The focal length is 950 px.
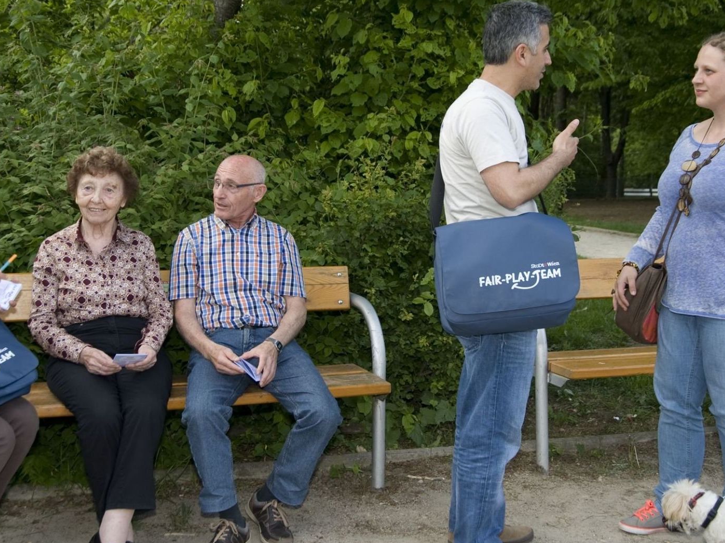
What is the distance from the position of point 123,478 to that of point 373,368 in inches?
54.0

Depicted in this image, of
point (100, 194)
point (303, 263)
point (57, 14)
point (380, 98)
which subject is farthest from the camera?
point (57, 14)

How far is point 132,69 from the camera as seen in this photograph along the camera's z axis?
6.79 metres

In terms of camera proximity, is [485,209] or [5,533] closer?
[485,209]

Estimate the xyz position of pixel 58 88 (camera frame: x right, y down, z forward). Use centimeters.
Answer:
(-192, -116, 602)

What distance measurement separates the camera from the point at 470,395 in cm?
362

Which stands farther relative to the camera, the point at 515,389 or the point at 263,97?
the point at 263,97

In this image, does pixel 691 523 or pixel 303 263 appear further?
pixel 303 263

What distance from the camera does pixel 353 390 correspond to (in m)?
4.42

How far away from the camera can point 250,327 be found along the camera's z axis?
14.2ft

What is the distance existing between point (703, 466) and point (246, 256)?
8.95 feet

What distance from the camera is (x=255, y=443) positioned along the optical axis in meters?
5.14

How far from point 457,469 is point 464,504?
0.44 ft

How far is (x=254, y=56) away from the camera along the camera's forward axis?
22.8 feet

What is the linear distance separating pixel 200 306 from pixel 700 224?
2198 millimetres

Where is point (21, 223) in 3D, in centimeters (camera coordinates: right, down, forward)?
(-178, -25, 498)

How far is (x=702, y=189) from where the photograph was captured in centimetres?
373

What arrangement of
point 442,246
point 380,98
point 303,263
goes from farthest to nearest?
point 380,98 → point 303,263 → point 442,246

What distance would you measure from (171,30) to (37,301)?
3262mm

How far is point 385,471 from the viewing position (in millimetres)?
4907

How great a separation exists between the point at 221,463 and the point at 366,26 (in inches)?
156

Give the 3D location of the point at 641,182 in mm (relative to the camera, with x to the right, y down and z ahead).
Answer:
(21224, -6756, 72039)

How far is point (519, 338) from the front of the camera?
140 inches
